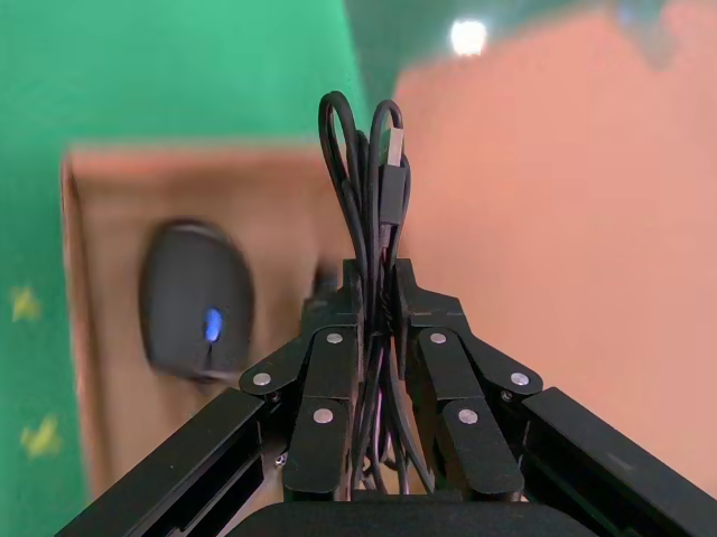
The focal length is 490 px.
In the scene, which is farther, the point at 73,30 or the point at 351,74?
the point at 351,74

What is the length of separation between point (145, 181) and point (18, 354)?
114mm

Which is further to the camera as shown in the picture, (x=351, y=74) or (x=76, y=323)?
(x=351, y=74)

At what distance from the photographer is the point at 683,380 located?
0.817 feet

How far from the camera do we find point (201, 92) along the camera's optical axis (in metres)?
0.339

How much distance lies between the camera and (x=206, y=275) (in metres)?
0.297

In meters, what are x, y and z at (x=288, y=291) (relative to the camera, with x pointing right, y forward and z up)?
(-0.046, 0.320, -0.015)

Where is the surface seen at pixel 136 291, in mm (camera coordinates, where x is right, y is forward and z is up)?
(-128, 279, -13)

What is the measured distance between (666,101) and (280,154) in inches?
8.62

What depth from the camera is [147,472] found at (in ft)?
0.268

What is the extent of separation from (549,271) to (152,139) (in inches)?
10.10

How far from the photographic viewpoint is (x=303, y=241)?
33.3 centimetres

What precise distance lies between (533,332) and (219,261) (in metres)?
0.190

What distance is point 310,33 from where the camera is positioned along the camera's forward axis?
1.324 ft

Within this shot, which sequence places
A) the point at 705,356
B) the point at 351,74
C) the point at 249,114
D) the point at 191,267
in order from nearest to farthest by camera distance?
the point at 705,356 < the point at 191,267 < the point at 249,114 < the point at 351,74

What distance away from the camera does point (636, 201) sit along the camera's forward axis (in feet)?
0.875

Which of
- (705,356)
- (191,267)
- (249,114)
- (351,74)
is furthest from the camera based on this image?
(351,74)

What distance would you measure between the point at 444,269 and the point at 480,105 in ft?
0.327

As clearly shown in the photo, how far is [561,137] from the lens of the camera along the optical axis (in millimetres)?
279

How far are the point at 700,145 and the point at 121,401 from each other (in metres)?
0.341

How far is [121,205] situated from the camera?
0.286 metres

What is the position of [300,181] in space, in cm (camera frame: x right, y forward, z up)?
(-3.9, 32.6, 5.8)

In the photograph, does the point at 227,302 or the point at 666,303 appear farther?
the point at 227,302
